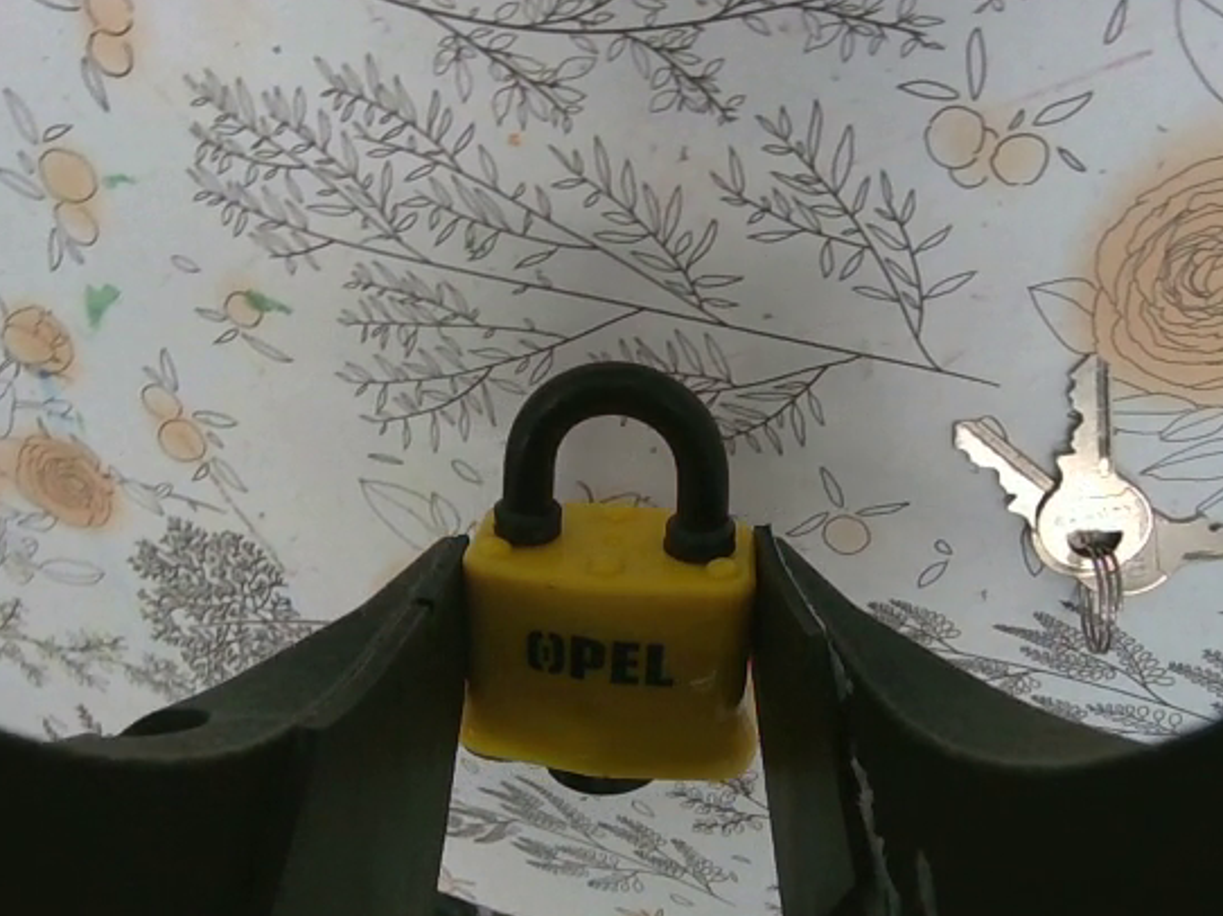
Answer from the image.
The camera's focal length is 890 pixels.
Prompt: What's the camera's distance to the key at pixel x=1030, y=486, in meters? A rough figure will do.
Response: 0.16 m

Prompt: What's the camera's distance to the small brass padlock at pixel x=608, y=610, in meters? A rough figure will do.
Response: 0.13 m

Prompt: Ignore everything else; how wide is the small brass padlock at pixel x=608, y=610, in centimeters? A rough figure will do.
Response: 4 cm

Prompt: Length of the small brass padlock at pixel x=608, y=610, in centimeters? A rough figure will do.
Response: 6 cm

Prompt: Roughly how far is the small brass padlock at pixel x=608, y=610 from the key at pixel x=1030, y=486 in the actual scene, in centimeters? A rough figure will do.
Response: 9 cm

